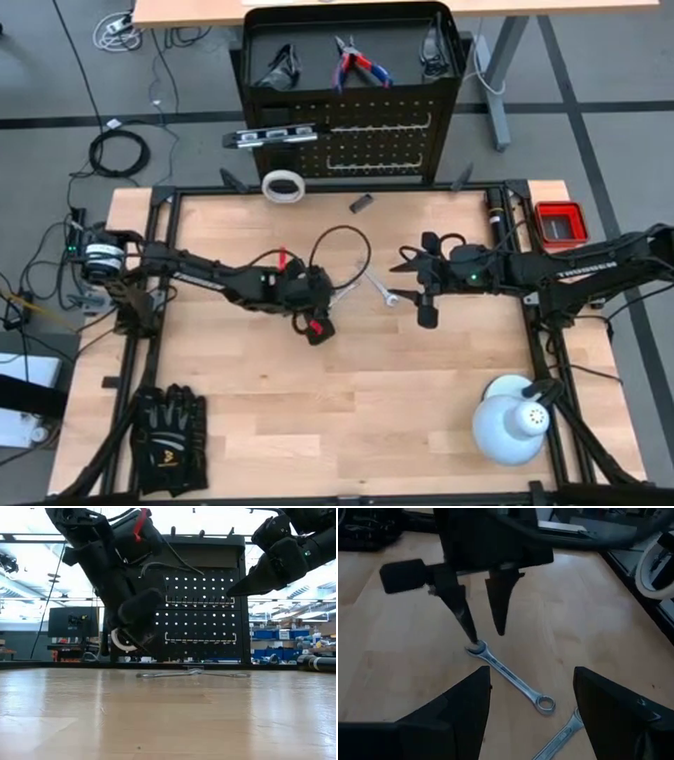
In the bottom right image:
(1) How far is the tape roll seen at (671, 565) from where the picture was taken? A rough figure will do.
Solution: Roughly 413 mm
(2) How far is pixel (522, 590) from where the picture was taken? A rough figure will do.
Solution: Roughly 429 mm
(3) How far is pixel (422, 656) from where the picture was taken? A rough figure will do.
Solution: Roughly 290 mm
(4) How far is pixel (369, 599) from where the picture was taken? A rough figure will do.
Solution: Roughly 350 mm
